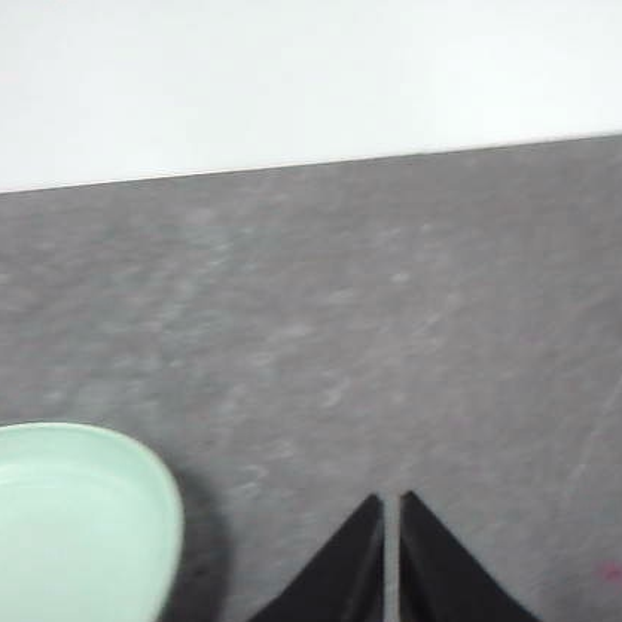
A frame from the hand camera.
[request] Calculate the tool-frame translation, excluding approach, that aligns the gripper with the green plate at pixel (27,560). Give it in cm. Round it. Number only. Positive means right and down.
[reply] (-16, 11)
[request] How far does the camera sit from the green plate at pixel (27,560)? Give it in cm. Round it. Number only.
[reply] 29
